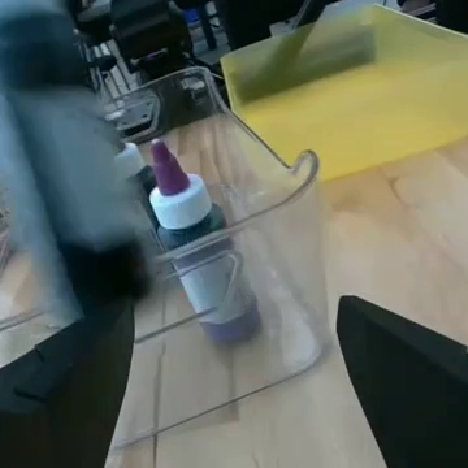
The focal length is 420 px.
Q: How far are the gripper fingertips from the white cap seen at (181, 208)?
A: 9.3 cm
